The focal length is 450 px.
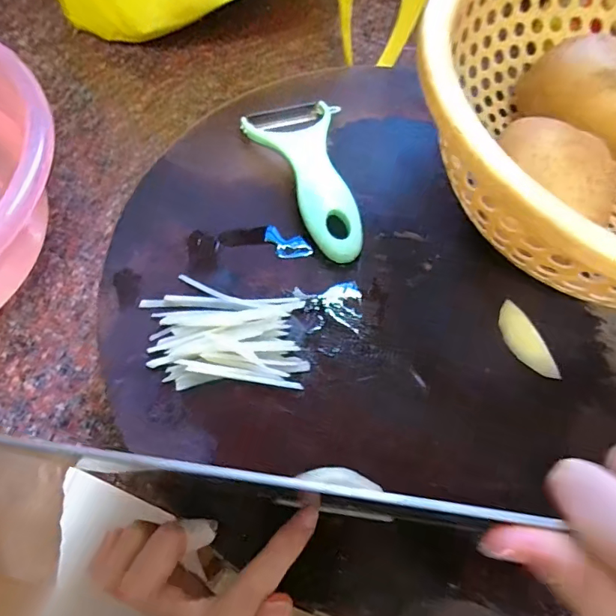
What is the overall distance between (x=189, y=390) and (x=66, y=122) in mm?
259

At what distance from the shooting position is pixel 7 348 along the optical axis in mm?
279

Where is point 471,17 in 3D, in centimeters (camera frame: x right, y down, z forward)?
(9.1, -16.2, 25.3)

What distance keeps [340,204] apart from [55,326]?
0.194 meters

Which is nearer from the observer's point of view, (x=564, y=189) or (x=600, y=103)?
(x=564, y=189)

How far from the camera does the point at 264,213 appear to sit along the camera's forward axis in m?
0.282

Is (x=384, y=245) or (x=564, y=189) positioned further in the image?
(x=384, y=245)

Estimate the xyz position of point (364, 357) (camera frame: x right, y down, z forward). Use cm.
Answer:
(3.0, 2.6, 24.5)

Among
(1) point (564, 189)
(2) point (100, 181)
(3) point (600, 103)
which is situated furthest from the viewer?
(2) point (100, 181)

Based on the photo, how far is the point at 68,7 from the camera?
0.377m

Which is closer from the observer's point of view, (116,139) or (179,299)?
(179,299)

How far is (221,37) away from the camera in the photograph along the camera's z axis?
15.79 inches

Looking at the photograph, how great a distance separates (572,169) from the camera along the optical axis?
0.226 m

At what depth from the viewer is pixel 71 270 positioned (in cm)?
30.5

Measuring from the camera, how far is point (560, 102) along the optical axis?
0.869ft

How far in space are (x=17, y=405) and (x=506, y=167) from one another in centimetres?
28.6

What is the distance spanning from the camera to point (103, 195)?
0.331 metres

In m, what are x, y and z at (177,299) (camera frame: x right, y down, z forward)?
(-0.072, -0.005, 0.249)

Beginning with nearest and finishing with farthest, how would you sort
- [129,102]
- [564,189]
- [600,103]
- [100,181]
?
[564,189], [600,103], [100,181], [129,102]

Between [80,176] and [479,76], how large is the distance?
28.5 cm

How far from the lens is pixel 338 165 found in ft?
0.983

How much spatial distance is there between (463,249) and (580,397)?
10.2cm

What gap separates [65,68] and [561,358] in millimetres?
432
